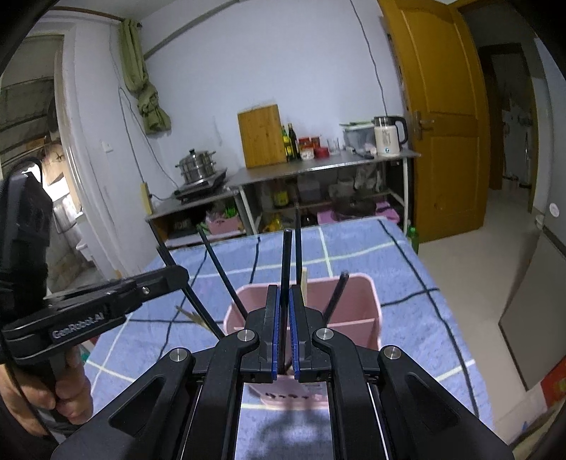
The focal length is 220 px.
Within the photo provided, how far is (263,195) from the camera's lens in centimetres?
156.1

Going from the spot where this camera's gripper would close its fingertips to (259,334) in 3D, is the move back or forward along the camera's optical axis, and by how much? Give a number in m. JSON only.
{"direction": "back", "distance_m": 0.049}

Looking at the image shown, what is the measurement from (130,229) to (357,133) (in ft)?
5.325

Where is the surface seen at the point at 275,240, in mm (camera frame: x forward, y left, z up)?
(579, 17, -7)

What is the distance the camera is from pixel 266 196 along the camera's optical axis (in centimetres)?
157.3

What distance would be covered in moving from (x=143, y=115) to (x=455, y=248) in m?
2.667

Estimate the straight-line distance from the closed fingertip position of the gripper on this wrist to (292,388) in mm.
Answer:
128

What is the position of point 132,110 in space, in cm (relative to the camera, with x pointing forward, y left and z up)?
(115.6, 114.6, 98.0)

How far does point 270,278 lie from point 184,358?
40.2 centimetres

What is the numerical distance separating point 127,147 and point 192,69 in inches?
31.32

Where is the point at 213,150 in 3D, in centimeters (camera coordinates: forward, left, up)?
(157.6, 54.2, 69.3)

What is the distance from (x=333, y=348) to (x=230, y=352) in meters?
0.036

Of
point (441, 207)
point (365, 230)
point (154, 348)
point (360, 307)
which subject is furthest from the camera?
point (441, 207)

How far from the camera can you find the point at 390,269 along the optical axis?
38.6 cm

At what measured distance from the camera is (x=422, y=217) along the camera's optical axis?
134.1 centimetres

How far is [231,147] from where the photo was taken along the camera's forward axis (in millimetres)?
1560

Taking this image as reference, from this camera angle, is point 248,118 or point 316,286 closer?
point 316,286

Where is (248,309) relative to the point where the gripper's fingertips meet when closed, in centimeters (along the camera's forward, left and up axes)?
(11.6, 4.1, -4.8)

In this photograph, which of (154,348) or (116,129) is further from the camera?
(116,129)

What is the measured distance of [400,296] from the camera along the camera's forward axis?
32.4 cm

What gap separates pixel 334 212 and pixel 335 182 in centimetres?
27.2

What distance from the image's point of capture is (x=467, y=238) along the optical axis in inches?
51.70

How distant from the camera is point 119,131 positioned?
105.8 cm

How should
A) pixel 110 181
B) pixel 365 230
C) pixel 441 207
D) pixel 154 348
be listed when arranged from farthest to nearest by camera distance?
pixel 441 207, pixel 110 181, pixel 365 230, pixel 154 348

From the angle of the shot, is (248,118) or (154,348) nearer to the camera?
(154,348)

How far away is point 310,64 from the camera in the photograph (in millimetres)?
1200

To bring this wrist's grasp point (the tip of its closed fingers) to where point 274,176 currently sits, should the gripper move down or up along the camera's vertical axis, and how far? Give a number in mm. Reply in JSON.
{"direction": "up", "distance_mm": 388}
